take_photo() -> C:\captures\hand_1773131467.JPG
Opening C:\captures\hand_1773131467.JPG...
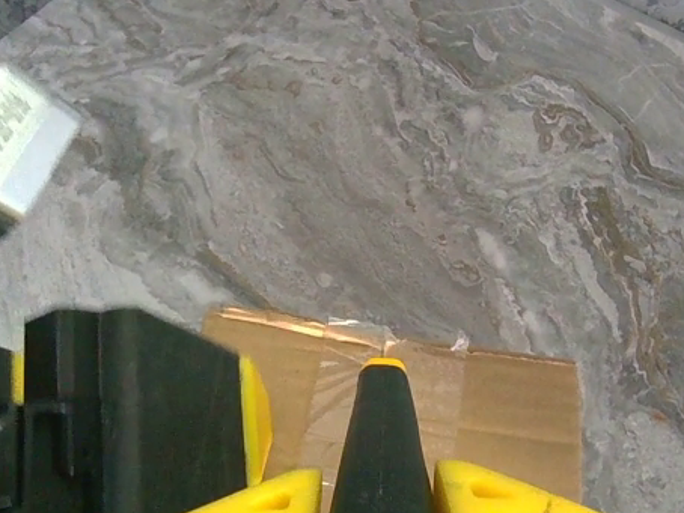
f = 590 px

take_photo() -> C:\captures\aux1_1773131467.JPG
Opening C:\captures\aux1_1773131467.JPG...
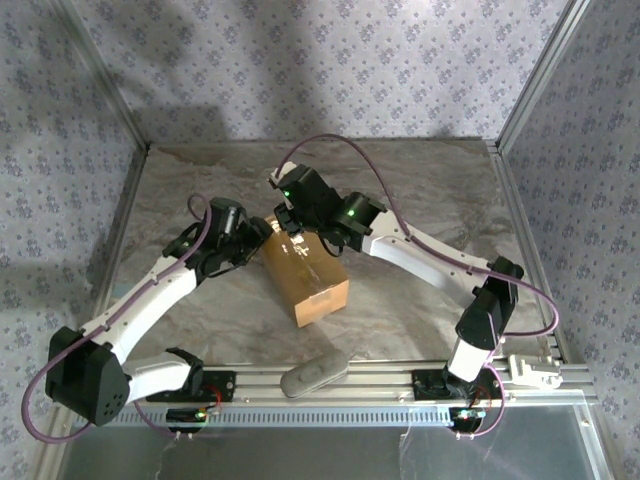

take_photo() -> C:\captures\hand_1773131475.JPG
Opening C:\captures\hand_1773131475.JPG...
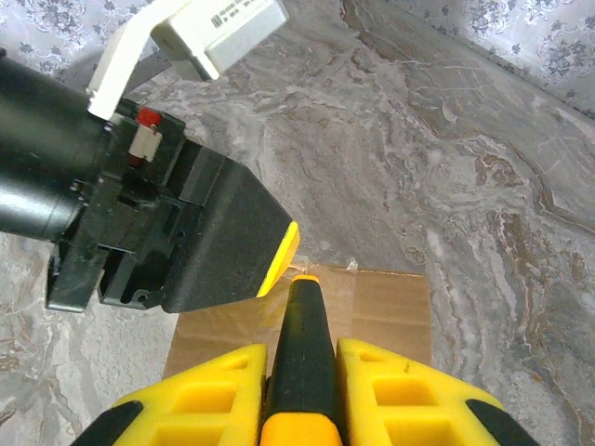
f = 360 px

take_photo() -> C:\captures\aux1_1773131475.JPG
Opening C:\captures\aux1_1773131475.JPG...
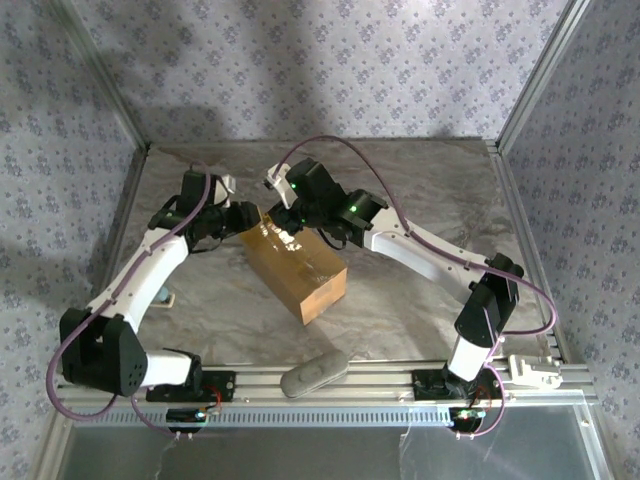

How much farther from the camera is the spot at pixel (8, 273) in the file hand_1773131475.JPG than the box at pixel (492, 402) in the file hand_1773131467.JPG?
205 mm.
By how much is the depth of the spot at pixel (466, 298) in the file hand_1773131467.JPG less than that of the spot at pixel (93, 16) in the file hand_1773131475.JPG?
90 mm.
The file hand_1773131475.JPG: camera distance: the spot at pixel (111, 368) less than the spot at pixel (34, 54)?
Yes.
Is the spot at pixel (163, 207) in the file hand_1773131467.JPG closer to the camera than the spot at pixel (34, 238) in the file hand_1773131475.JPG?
No.
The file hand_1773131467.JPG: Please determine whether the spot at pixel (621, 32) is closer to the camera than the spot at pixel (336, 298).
No.
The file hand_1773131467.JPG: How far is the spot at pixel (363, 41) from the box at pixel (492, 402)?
374 mm.
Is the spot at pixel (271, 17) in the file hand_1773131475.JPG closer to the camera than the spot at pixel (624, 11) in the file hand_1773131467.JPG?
Yes.
